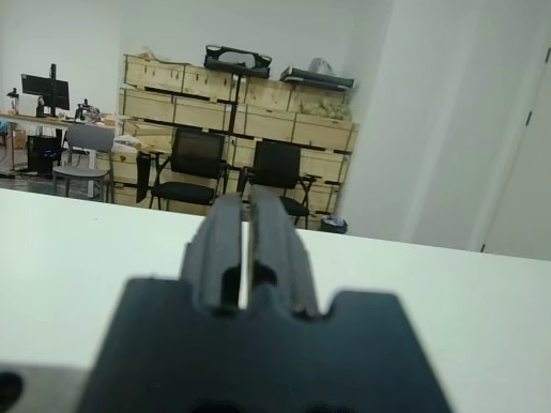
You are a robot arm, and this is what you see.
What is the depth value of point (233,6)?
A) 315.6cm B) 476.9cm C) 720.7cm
A) 315.6cm
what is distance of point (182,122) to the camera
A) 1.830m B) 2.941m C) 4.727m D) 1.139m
B) 2.941m
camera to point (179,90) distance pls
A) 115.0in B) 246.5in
A) 115.0in
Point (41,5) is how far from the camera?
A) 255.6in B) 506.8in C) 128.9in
C) 128.9in
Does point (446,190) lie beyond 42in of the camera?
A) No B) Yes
B) Yes
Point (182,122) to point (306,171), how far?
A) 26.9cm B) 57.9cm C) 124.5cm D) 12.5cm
C) 124.5cm
